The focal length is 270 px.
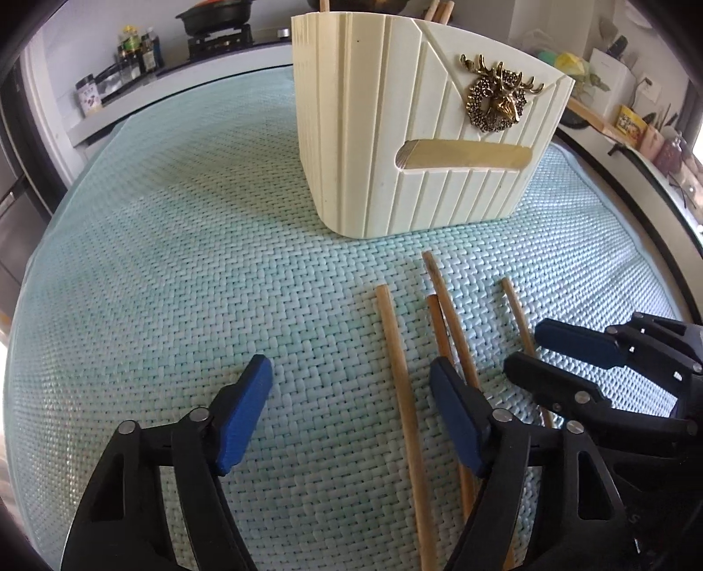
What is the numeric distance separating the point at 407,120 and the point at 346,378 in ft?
0.385

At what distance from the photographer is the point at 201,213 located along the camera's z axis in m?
0.175

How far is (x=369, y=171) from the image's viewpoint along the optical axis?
0.119 metres

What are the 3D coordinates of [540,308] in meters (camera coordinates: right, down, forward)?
(0.121, 0.011, 0.142)

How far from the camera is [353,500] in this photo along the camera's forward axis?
3.52 inches

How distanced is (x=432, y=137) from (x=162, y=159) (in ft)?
0.932

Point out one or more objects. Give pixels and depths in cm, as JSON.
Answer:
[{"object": "woven light-blue mat", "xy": [175, 263], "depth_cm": 15.0}, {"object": "cream ribbed utensil holder", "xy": [395, 145], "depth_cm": 10.8}]

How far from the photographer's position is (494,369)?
12.0 cm

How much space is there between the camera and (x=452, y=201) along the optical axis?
0.149 meters

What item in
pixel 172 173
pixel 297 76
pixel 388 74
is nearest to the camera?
pixel 388 74

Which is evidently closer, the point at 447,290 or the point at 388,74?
the point at 388,74

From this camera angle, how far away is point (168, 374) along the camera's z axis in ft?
0.373

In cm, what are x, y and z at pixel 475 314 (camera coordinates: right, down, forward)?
(6.8, 1.3, 13.7)

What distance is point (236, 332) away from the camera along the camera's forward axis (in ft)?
0.423

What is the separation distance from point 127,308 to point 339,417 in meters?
0.147

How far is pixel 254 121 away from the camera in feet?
0.853

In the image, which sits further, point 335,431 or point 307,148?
point 307,148

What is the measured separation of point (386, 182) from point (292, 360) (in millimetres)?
97
